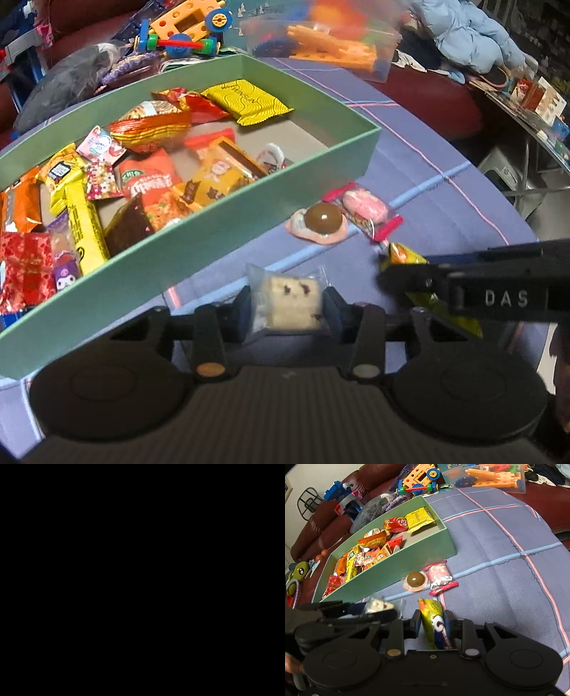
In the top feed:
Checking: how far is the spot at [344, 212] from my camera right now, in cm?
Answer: 21.5 centimeters.
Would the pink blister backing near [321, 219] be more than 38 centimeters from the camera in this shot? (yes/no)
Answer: No.
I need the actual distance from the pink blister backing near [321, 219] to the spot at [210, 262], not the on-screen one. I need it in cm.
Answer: 8.8 centimeters.
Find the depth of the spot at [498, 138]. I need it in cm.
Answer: 73.5 centimeters.
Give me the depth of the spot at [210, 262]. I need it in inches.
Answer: 7.0 inches.
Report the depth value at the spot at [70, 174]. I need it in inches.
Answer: 7.4 inches.
